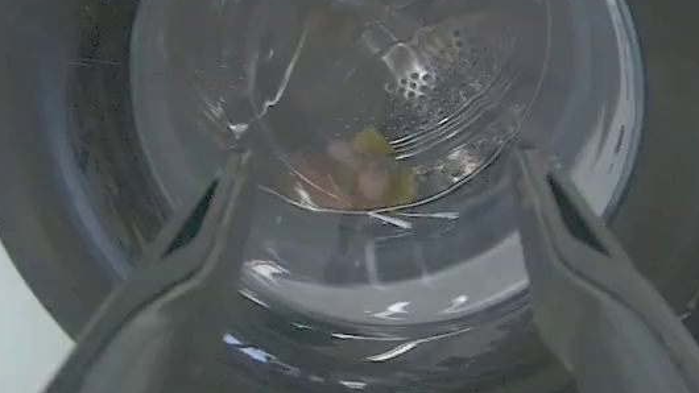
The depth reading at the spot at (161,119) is 0.446 meters.
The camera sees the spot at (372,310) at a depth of 0.475 meters.
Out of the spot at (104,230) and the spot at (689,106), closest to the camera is the spot at (689,106).
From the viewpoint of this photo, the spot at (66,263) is 0.435 meters away.
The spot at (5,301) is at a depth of 0.492 meters.
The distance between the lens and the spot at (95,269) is 0.438 meters.
